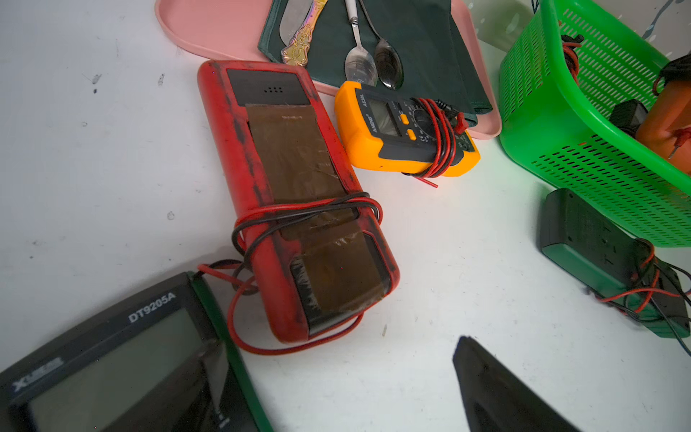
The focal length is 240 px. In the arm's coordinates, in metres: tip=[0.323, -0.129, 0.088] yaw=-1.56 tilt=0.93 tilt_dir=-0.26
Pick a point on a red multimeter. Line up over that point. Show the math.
Red multimeter: pixel (325, 269)
Spot straight below the gripper: (317, 342)
Offset right in the picture ~ 0.002 m
Offset up in the picture ~ 0.035 m
Picture right, in the arm's axes = (cos(yaw), sin(yaw)) = (cos(-1.56), sin(-1.56)) = (0.011, -1.000)
Picture up, in the arm's axes = (-sin(yaw), cos(yaw)) = (1.000, 0.011)
Move = offset right * picture right + offset up * picture up = 0.002 * (0.011, -1.000) + 0.035 * (1.000, 0.011) = (0.035, -0.002) m
Target = tip + move = (0.323, -0.129) + (0.035, -0.002) = (0.358, -0.131) m
Distance to move = sqrt(0.035**2 + (-0.002)**2) = 0.035 m
Lined up already (within 0.02 m)? 0.035 >= 0.02, so no
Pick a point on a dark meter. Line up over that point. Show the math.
Dark meter: pixel (145, 368)
Spot straight below the gripper: (317, 342)
Offset right in the picture ~ -0.078 m
Offset up in the picture ~ -0.010 m
Picture right, in the arm's axes = (cos(yaw), sin(yaw)) = (cos(-1.56), sin(-1.56)) = (0.011, -1.000)
Picture up, in the arm's axes = (-sin(yaw), cos(yaw)) = (1.000, 0.011)
Move = offset right * picture right + offset up * picture up = -0.078 * (0.011, -1.000) + (-0.010) * (1.000, 0.011) = (-0.011, 0.078) m
Target = tip + move = (0.323, -0.129) + (-0.011, 0.078) = (0.312, -0.051) m
Distance to move = sqrt((-0.011)**2 + 0.078**2) = 0.079 m
Lined up already (within 0.02 m)? 0.079 >= 0.02, so no
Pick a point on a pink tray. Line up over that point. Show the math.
Pink tray: pixel (214, 29)
Spot straight below the gripper: (317, 342)
Offset right in the picture ~ -0.099 m
Offset up in the picture ~ 0.242 m
Picture right, in the arm's axes = (cos(yaw), sin(yaw)) = (cos(-1.56), sin(-1.56)) = (0.011, -1.000)
Picture up, in the arm's axes = (-sin(yaw), cos(yaw)) = (1.000, 0.011)
Move = offset right * picture right + offset up * picture up = -0.099 * (0.011, -1.000) + 0.242 * (1.000, 0.011) = (0.241, 0.102) m
Target = tip + move = (0.323, -0.129) + (0.241, 0.102) = (0.564, -0.027) m
Distance to move = sqrt(0.241**2 + 0.102**2) = 0.262 m
Lined up already (within 0.02 m)? 0.262 >= 0.02, so no
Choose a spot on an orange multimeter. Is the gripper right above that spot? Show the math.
Orange multimeter: pixel (385, 126)
Spot straight below the gripper: (317, 342)
Offset right in the picture ~ 0.048 m
Offset up in the picture ~ 0.143 m
Picture right, in the arm's axes = (cos(yaw), sin(yaw)) = (cos(-1.56), sin(-1.56)) = (0.011, -1.000)
Picture up, in the arm's axes = (-sin(yaw), cos(yaw)) = (1.000, 0.011)
Move = offset right * picture right + offset up * picture up = 0.048 * (0.011, -1.000) + 0.143 * (1.000, 0.011) = (0.144, -0.046) m
Target = tip + move = (0.323, -0.129) + (0.144, -0.046) = (0.467, -0.175) m
Distance to move = sqrt(0.144**2 + (-0.046)**2) = 0.151 m
Lined up (within 0.02 m)? 0.151 >= 0.02, so no
